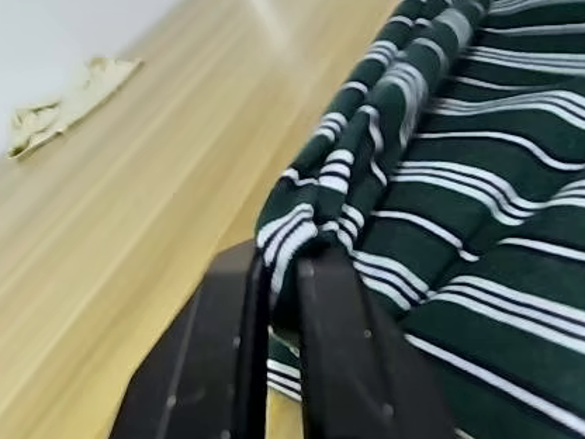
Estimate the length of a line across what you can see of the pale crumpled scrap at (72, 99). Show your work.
True size ≈ 22.3 cm
Edge pixels: (7, 145), (130, 60)
Size in pixels = sqrt((130 - 7)^2 + (145 - 60)^2) = 150 px
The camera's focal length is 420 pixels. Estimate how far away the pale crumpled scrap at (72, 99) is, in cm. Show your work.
Distance = focal length * true size / size in pixels = 420 * 22.3 / 150 = 62.4 cm
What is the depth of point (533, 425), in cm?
8.5
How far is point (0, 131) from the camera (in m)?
0.64
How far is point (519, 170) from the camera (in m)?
0.14
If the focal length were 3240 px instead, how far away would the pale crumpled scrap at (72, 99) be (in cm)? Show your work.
Distance = focal length * true size / size in pixels = 3240 * 22.3 / 150 = 481.7 cm
